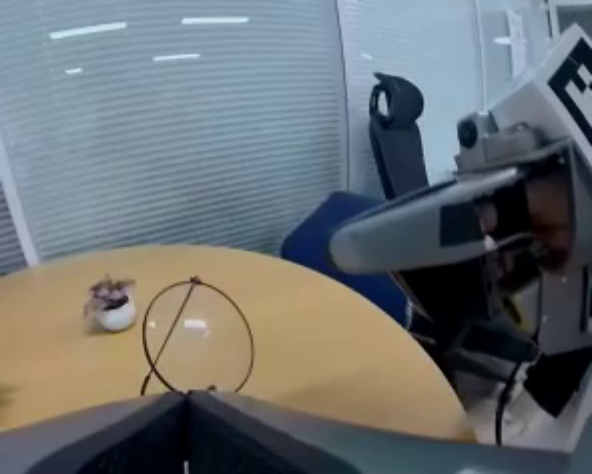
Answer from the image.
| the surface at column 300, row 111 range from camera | 1.00 meters |
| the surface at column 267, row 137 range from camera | 0.95 meters |
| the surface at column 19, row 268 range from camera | 0.59 meters |
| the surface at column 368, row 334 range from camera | 0.43 meters |
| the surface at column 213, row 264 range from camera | 0.63 meters |
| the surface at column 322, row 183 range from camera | 1.13 meters |
